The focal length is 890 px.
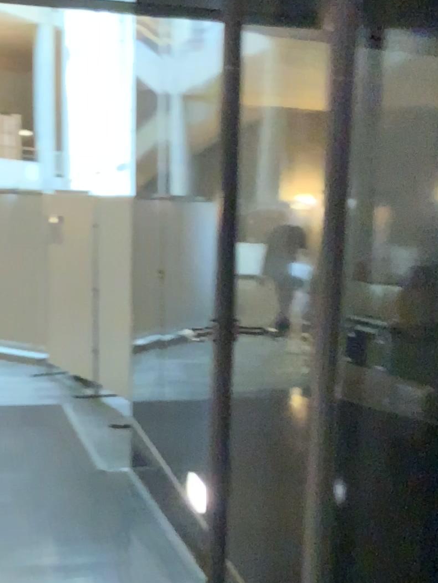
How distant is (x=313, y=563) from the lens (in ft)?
6.35

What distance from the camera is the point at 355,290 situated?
176 centimetres

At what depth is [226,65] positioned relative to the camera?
8.15ft

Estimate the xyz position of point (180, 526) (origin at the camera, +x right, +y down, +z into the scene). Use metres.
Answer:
(-0.17, 1.04, 3.85)

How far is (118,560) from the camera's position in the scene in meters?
3.79

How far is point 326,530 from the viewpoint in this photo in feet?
6.16

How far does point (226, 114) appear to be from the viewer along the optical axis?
2.50 m

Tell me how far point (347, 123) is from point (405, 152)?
0.43 feet

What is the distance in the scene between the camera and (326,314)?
183 cm

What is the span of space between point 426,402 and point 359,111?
1.89 ft

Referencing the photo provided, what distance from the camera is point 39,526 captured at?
4.15m

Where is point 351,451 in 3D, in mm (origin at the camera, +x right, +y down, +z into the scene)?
(266, 321, 1764)

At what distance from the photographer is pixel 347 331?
1765 mm

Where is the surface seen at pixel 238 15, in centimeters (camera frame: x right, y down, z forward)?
(5, -72, 241)
